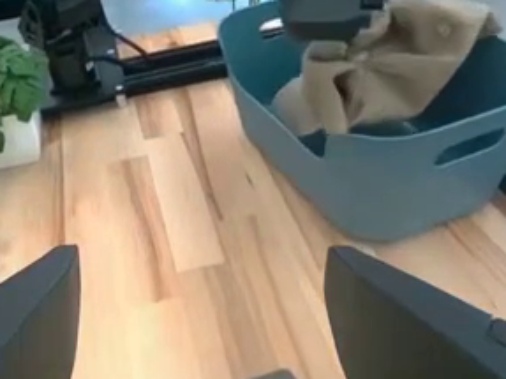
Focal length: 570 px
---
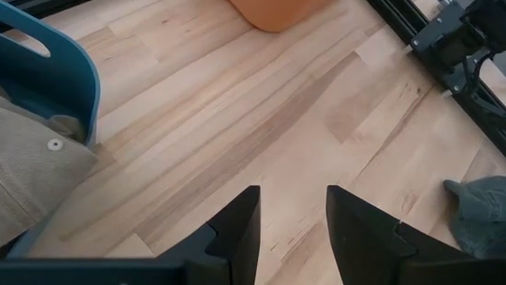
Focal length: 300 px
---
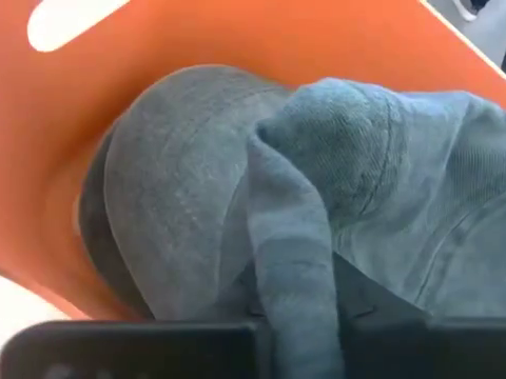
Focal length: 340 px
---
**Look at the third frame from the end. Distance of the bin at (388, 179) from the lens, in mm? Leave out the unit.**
426

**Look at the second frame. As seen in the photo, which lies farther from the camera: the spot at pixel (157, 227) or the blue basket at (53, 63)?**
spot at pixel (157, 227)

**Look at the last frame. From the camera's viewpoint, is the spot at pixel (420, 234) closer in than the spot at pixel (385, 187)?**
Nope.

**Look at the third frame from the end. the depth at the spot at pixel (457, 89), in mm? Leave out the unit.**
534

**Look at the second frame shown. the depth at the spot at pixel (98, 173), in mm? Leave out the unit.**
310

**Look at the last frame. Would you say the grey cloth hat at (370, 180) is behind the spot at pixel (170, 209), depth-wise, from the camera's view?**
Nope.

